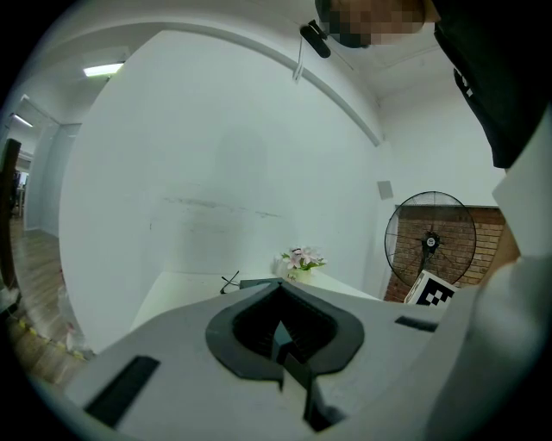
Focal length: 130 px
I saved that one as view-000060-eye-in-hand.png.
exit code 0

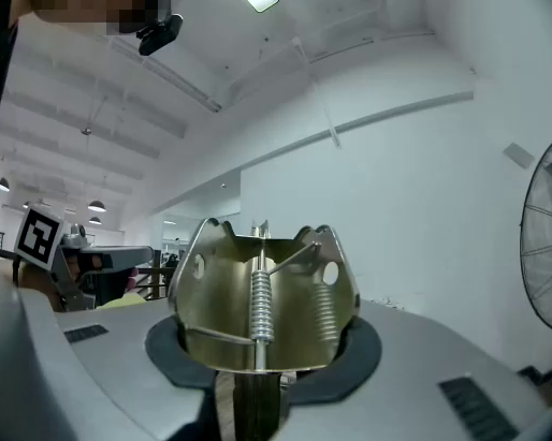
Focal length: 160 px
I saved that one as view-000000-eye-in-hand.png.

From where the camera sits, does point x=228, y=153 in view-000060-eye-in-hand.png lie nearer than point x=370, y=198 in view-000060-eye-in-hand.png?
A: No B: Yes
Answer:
B
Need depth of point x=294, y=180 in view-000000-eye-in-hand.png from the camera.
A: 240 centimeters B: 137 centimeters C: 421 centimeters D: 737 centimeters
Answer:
B
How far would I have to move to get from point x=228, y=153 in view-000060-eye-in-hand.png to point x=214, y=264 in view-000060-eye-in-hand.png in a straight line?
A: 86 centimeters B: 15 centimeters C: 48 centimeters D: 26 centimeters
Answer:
C
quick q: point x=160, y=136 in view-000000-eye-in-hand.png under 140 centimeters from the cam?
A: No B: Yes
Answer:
A
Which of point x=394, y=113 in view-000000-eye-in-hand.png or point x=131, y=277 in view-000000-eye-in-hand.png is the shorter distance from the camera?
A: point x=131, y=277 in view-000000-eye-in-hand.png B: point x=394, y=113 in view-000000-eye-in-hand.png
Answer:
A
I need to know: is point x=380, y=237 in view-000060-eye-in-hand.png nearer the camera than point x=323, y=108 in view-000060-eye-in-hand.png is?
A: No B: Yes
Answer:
A
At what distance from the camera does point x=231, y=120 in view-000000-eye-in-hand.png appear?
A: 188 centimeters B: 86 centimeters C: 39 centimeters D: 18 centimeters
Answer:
A
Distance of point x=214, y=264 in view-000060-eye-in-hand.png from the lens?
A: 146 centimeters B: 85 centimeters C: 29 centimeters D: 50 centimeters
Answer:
D
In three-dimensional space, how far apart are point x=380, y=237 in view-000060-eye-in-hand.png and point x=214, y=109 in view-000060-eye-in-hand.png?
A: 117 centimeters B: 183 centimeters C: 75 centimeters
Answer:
B
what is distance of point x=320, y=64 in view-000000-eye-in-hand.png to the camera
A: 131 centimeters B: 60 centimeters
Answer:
A
